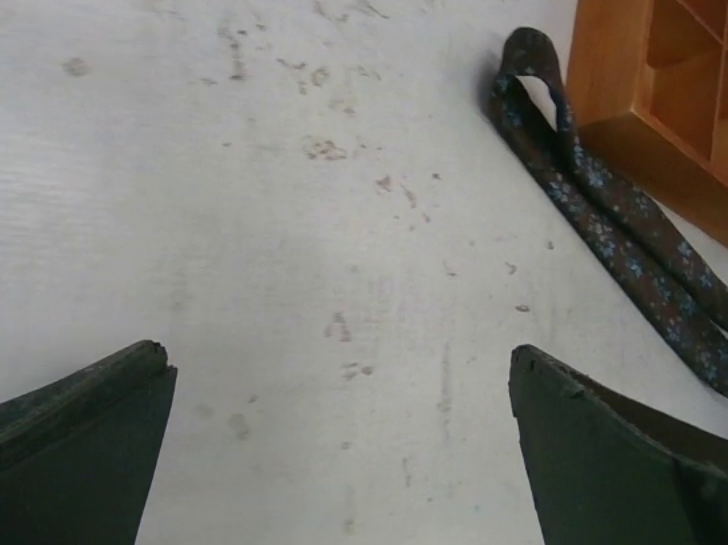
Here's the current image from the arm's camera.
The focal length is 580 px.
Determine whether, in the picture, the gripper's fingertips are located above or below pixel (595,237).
below
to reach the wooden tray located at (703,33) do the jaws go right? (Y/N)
Y
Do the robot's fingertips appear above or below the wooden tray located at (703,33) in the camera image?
below
